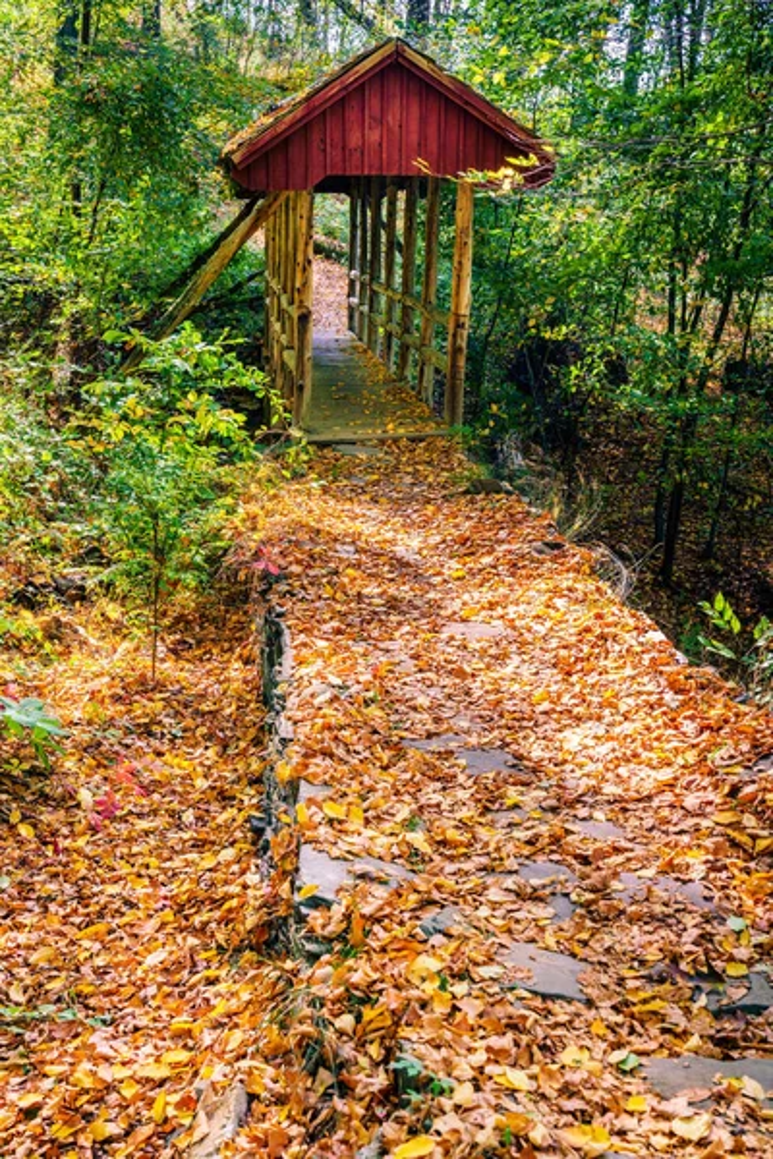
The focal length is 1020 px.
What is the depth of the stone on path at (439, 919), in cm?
405.7
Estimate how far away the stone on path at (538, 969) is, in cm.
385.5
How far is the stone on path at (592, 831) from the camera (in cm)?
489.5
